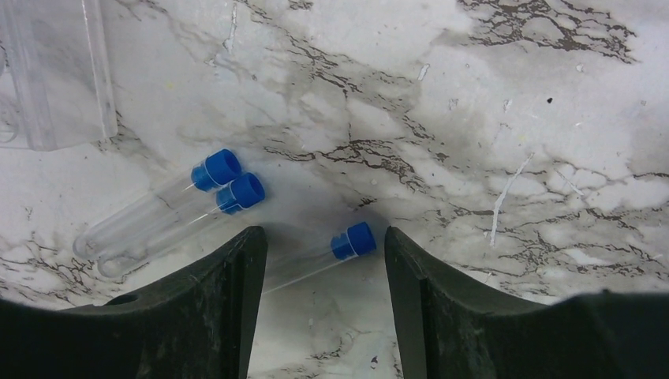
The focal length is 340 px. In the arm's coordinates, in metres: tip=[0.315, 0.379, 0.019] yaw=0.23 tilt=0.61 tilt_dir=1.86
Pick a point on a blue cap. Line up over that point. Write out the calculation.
Blue cap: pixel (360, 239)
Going straight down, the gripper lands at: (324, 232)
Offset right in the picture: about 0.016 m
Offset up in the picture: about -0.001 m
Picture right, in the arm's axes = (cos(yaw), sin(yaw)) = (cos(0.23), sin(0.23)) = (0.974, 0.228)
Picture up, in the arm's axes = (-sin(yaw), cos(yaw)) = (-0.228, 0.974)
Move = offset right * picture right + offset up * picture up = 0.016 * (0.974, 0.228) + (-0.001) * (-0.228, 0.974) = (0.016, 0.003) m
Goal = tip + move = (0.315, 0.379) + (0.016, 0.003) = (0.331, 0.382) m
Length of the move = sqrt(0.016^2 + 0.003^2) = 0.016 m
Lined up already (within 0.02 m)? 0.016 < 0.02, so yes
